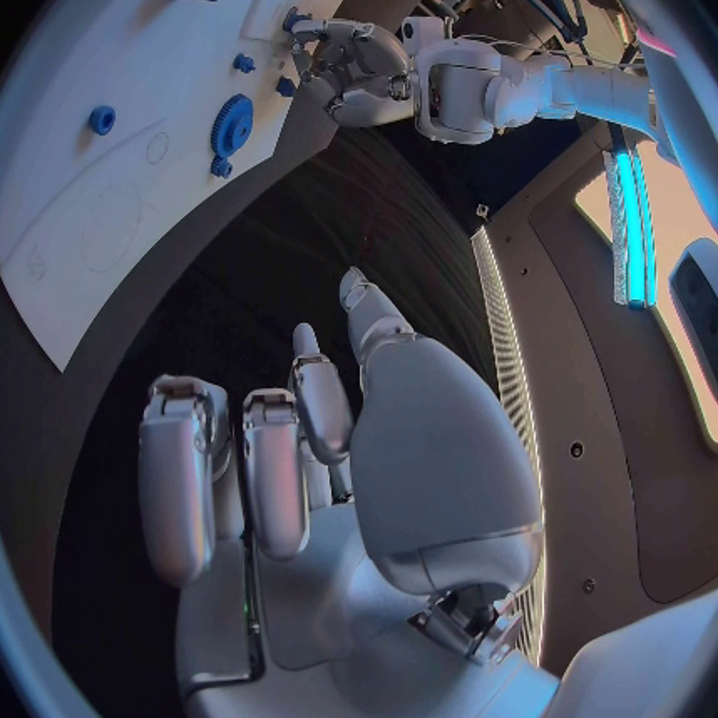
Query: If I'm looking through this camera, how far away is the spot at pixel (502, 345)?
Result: About 1.644m.
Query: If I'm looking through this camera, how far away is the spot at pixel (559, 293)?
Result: About 1.364m.
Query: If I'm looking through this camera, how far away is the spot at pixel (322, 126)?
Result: About 0.473m.
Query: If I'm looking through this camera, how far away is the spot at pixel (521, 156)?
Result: About 2.012m.
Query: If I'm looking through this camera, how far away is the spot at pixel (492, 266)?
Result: About 2.192m.
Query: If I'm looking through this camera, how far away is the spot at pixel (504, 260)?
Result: About 2.090m.
